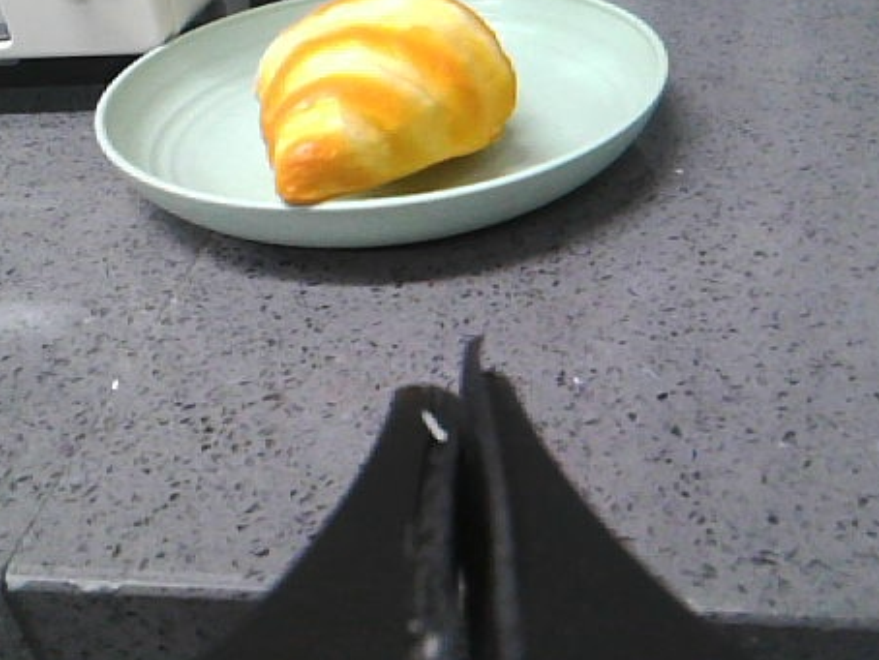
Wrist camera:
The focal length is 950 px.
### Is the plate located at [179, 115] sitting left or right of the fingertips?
left

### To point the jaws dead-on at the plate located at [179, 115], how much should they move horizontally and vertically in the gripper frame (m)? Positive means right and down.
-0.102, 0.027

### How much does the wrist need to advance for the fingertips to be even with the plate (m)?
0.248

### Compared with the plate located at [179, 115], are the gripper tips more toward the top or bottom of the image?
bottom

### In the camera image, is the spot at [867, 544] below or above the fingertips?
below

